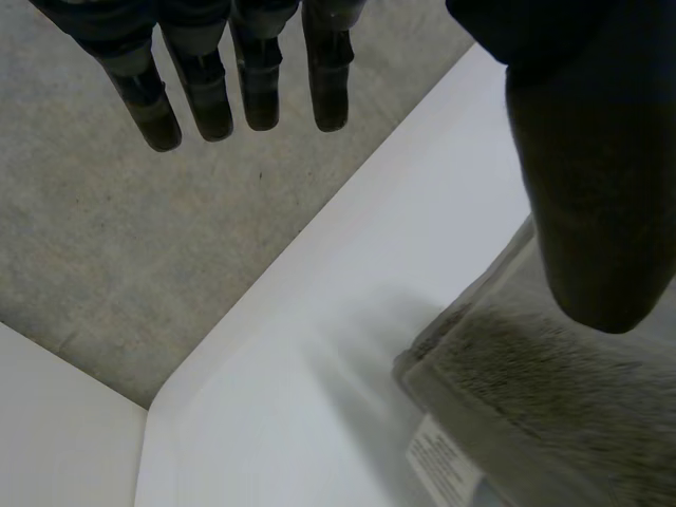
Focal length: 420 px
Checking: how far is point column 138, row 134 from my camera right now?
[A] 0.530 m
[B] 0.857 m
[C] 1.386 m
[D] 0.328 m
A
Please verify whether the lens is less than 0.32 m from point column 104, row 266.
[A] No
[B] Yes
A
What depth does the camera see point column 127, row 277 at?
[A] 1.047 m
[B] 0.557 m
B
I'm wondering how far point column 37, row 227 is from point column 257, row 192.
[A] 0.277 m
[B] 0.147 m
A
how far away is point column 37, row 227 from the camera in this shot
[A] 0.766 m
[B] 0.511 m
B
